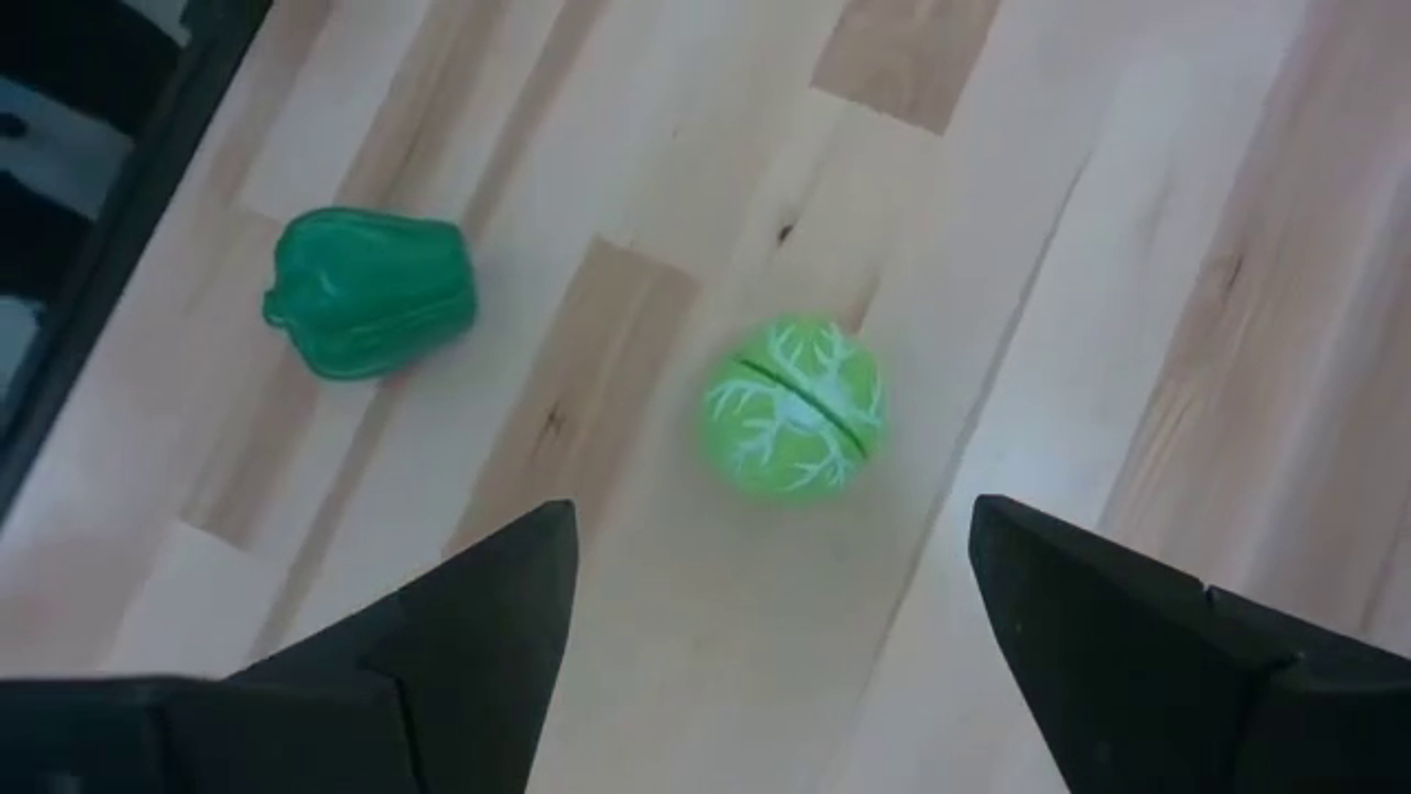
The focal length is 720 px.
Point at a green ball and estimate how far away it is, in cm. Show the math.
Position in the image: (796, 400)
Edge pixels: (734, 481), (854, 343)
Span in the image = √((854 - 734)² + (481 - 343)²) = 183 px
Physical span ≈ 4.7 cm
Depth = focal length × physical span / span in the image = 720 × 4.7 / 183 = 18.5 cm
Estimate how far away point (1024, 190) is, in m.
0.221
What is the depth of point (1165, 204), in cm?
21.8
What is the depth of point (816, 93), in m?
0.230
